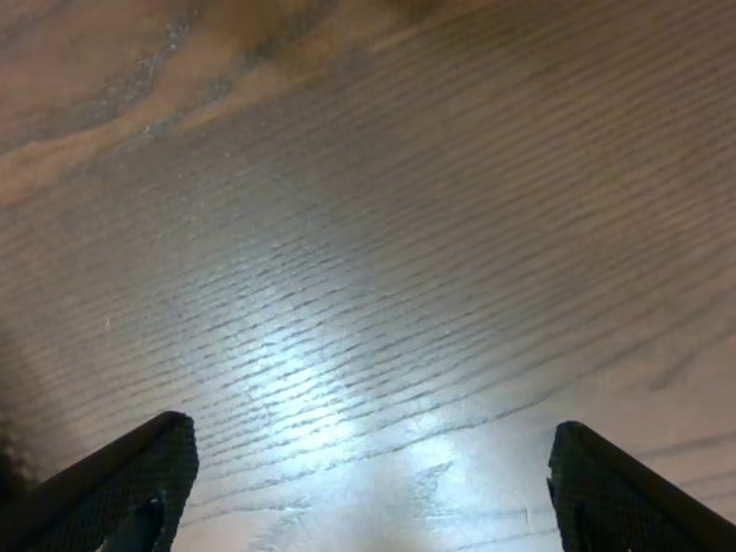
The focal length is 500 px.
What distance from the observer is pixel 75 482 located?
0.064 m

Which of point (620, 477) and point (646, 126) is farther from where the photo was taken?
point (646, 126)

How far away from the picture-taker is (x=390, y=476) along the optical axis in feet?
0.777

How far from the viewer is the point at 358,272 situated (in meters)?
0.202

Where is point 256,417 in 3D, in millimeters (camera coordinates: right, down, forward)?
(-50, 64, 224)

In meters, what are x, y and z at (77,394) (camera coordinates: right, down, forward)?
(-0.128, 0.052, 0.218)

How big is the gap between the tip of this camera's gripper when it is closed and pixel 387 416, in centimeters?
13.4

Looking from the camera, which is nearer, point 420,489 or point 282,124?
point 282,124

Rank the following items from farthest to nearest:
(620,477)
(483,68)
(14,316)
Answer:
(14,316) > (483,68) > (620,477)

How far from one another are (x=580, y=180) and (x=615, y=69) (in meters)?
0.041

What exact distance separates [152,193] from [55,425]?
119mm

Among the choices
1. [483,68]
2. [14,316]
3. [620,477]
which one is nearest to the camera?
[620,477]

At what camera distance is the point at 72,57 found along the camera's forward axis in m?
0.174

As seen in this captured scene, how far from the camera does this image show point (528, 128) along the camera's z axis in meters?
0.185

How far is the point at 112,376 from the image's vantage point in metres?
0.216

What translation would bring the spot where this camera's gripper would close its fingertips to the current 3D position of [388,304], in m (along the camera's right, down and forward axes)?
(0.009, -0.023, 0.113)

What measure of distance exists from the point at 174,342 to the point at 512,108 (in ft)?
0.543

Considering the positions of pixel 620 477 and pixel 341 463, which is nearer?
pixel 620 477

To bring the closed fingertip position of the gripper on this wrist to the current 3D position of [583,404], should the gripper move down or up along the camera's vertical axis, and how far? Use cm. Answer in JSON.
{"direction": "down", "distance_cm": 2.4}

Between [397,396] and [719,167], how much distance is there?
16.0cm

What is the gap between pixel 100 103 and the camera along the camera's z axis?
17.9cm

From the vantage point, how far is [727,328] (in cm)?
21.5

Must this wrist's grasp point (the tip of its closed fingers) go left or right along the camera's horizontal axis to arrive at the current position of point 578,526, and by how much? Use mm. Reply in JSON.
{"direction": "right", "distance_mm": 35}

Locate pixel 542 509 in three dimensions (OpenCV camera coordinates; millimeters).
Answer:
(87, 116, 246)

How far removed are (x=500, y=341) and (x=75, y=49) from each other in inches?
7.75

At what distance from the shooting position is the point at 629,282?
207 mm

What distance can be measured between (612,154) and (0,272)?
24.6 cm
